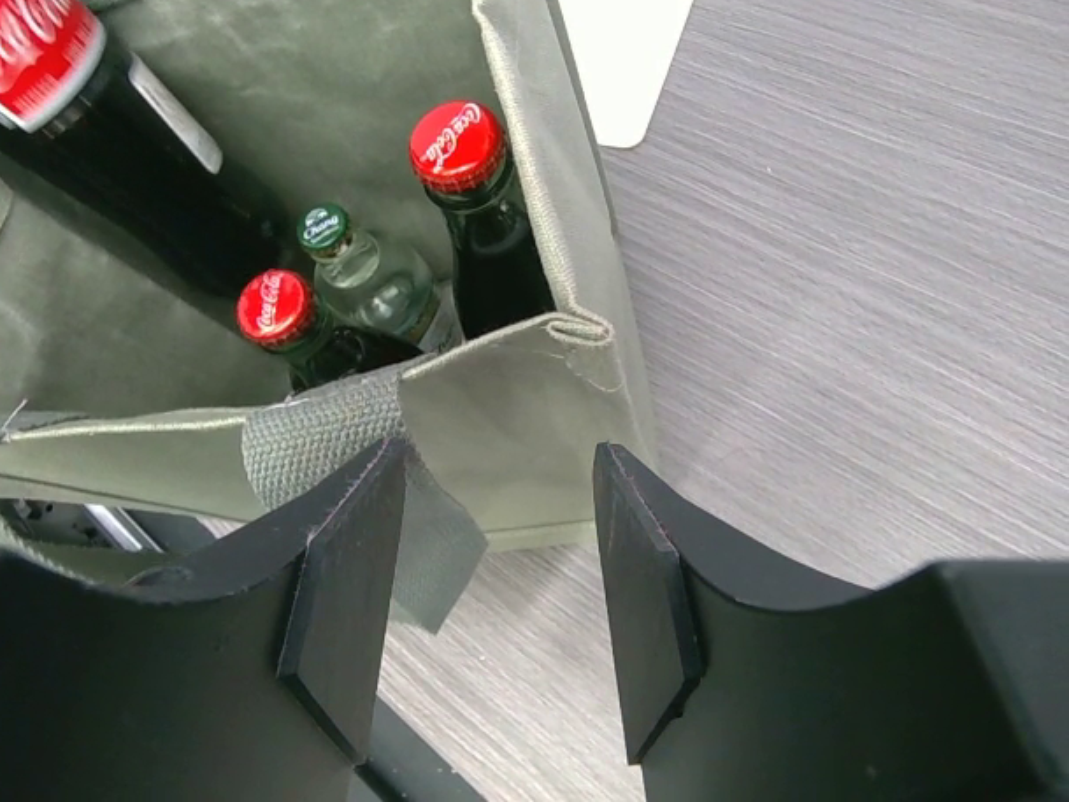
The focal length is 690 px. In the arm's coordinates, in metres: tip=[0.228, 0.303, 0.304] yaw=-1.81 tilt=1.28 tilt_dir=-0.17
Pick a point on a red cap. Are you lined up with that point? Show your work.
Red cap: at (459, 148)
Where the gripper would land, going straight down: (618, 595)
Offset right in the picture ≈ -0.012 m
Offset up in the picture ≈ 0.089 m
Picture right, in the arm's axes = (cos(yaw), sin(yaw)) = (cos(-1.81), sin(-1.81)) = (-0.237, -0.972)
Picture up, in the arm's axes = (-sin(yaw), cos(yaw)) = (0.972, -0.237)
Move = offset right × picture right + offset up × picture up = -0.012 × (-0.237, -0.972) + 0.089 × (0.972, -0.237) = (0.089, -0.009) m
Target = tip + move = (0.228, 0.303) + (0.089, -0.009) = (0.317, 0.294) m
Distance to move = √(0.089² + (-0.009)²) = 0.089 m
Lined up (within 0.02 m)? 0.089 ≥ 0.02, so no
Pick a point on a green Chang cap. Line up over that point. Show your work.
Green Chang cap: at (325, 223)
Where the gripper would land, going straight down: (618, 595)
Offset right in the picture ≈ -0.116 m
Offset up in the picture ≈ 0.157 m
Picture right, in the arm's axes = (cos(yaw), sin(yaw)) = (cos(-1.81), sin(-1.81)) = (-0.237, -0.972)
Picture up, in the arm's axes = (-sin(yaw), cos(yaw)) = (0.972, -0.237)
Move = offset right × picture right + offset up × picture up = -0.116 × (-0.237, -0.972) + 0.157 × (0.972, -0.237) = (0.180, 0.076) m
Target = tip + move = (0.228, 0.303) + (0.180, 0.076) = (0.408, 0.379) m
Distance to move = √(0.180² + 0.076²) = 0.195 m
Lined up to begin with (within 0.02 m)? 0.195 ≥ 0.02, so no
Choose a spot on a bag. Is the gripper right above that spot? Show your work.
Bag: at (309, 64)
Where the gripper would land, going straight down: (618, 595)
Offset right in the picture ≈ -0.100 m
Offset up in the picture ≈ 0.198 m
Picture right, in the arm's axes = (cos(yaw), sin(yaw)) = (cos(-1.81), sin(-1.81)) = (-0.237, -0.972)
Picture up, in the arm's axes = (-sin(yaw), cos(yaw)) = (0.972, -0.237)
Move = offset right × picture right + offset up × picture up = -0.100 × (-0.237, -0.972) + 0.198 × (0.972, -0.237) = (0.216, 0.050) m
Target = tip + move = (0.228, 0.303) + (0.216, 0.050) = (0.444, 0.353) m
Distance to move = √(0.216² + 0.050²) = 0.222 m
Lined up (within 0.02 m)? 0.222 ≥ 0.02, so no
